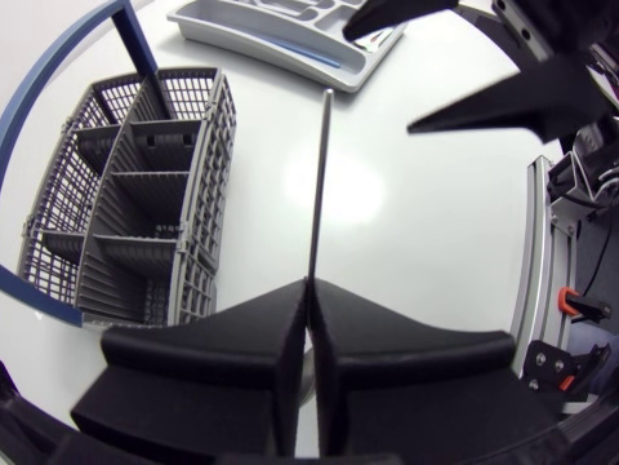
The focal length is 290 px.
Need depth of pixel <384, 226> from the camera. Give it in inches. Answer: The camera is 12.0 in from pixel <384, 226>.
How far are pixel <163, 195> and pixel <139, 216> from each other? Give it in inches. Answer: About 1.8 in, straight-line.
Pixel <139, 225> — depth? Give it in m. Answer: 0.233 m, roughly.
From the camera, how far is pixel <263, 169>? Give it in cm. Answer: About 31.9 cm.
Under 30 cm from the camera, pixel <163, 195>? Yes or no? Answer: Yes
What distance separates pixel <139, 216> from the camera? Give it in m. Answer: The camera is 0.232 m from pixel <139, 216>.
